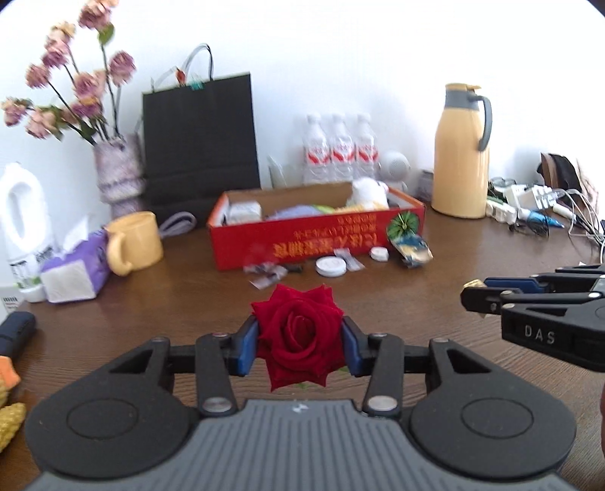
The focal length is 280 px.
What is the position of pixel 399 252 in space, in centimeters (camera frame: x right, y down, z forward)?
(15.6, -0.1, 42.7)

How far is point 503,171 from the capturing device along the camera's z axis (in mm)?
775

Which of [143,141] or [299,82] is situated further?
[299,82]

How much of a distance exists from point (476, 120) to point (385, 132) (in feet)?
0.863

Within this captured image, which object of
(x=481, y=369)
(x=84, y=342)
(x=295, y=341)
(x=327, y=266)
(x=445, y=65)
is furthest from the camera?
(x=445, y=65)

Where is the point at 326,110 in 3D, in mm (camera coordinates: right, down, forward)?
(65, -362, 650)

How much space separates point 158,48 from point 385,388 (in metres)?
0.815

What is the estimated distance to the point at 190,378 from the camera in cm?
22.0

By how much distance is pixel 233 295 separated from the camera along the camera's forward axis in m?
0.347

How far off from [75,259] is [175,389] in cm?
26.8

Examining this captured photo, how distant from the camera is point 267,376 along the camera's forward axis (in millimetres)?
226

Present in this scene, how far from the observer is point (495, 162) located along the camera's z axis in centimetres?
75.9

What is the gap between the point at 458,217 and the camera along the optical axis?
1.877 ft

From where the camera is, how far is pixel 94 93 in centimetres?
38.1

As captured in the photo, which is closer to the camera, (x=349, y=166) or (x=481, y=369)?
(x=481, y=369)

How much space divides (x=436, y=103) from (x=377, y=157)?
28.2 cm

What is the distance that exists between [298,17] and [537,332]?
78.6cm

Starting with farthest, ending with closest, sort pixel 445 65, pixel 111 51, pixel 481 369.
pixel 445 65, pixel 111 51, pixel 481 369

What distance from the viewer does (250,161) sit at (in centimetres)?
56.9

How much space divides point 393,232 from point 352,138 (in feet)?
1.136

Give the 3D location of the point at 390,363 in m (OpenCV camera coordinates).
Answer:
(0.028, 0.034, 0.079)

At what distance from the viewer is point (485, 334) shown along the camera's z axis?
0.788 ft

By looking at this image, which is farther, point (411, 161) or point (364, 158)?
point (411, 161)
